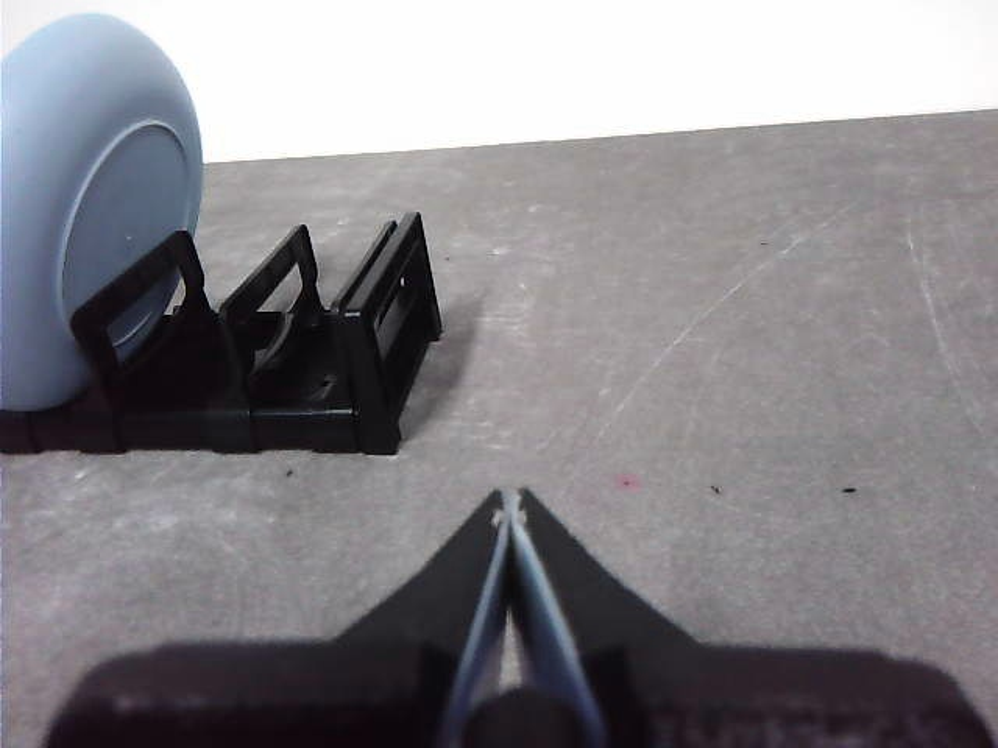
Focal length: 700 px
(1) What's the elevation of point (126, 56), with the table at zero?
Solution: about 17.4 centimetres
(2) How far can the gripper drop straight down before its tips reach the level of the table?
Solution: about 11.8 centimetres
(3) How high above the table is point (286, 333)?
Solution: about 2.4 centimetres
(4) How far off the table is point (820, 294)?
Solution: about 0.0 centimetres
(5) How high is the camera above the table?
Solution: about 21.4 centimetres
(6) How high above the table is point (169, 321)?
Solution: about 3.2 centimetres
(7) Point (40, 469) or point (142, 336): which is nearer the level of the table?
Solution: point (40, 469)
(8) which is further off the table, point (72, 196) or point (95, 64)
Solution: point (95, 64)
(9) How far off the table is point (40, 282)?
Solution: about 10.2 centimetres
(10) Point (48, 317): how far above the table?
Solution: about 8.4 centimetres
